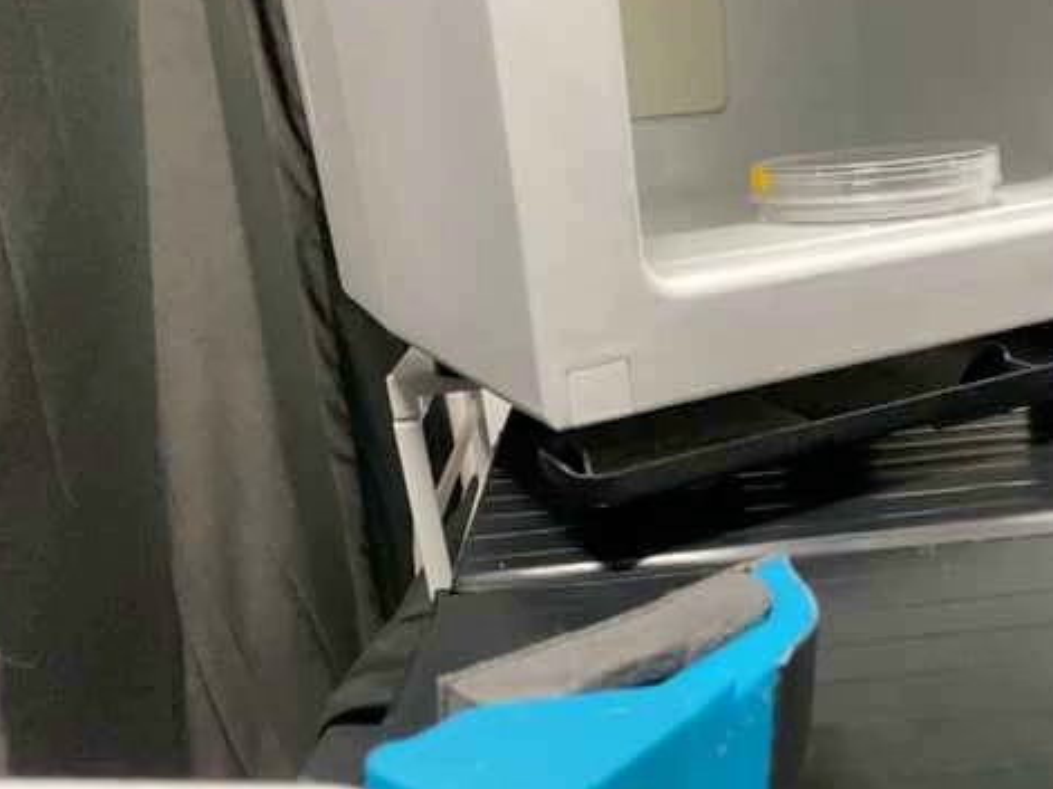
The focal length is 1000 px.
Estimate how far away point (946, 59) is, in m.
0.533
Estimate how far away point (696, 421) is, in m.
0.317
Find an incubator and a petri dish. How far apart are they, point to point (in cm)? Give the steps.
Incubator: pixel (499, 226), depth ≈ 27.3 cm
Petri dish: pixel (873, 179), depth ≈ 35.4 cm
Offset in the image plane ≈ 12.4 cm
Depth offset = 35.4 - 27.3 = 8.1 cm
Straight-line distance = sqrt(offset in the image plane^2 + depth offset^2) = sqrt(12.4^2 + 8.1^2) = 14.8 cm
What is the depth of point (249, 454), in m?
0.809
